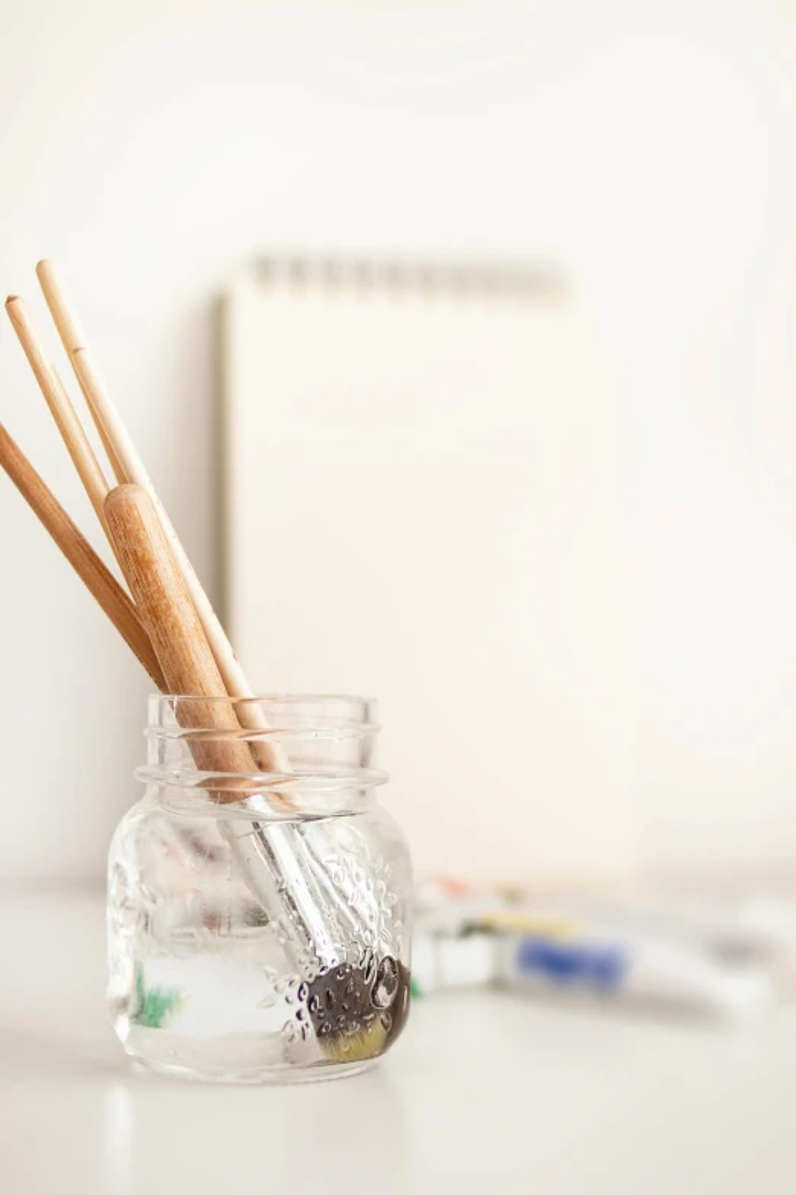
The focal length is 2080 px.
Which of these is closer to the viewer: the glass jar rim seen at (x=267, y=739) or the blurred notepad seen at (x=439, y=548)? glass jar rim
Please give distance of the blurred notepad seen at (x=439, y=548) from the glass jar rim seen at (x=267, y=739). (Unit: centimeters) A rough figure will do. 32
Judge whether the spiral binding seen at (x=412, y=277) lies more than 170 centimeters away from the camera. no
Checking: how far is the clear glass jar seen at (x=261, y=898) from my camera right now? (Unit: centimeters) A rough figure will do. 47
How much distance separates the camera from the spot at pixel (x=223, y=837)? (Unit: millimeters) 472
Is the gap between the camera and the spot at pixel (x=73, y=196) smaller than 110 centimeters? yes
